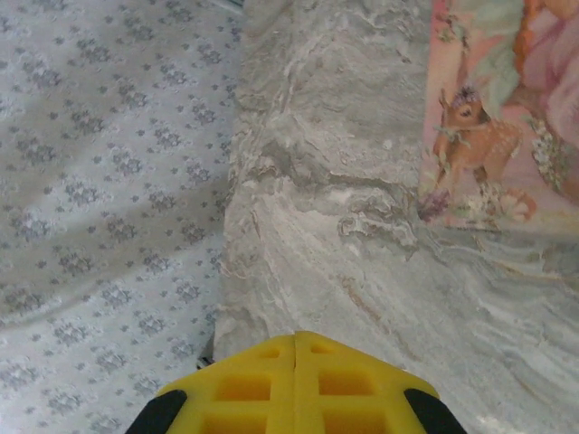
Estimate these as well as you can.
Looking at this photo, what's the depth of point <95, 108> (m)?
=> 0.572 m
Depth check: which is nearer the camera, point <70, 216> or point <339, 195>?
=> Point <339, 195>
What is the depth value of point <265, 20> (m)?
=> 0.568 m
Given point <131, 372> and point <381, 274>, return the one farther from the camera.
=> Point <131, 372>
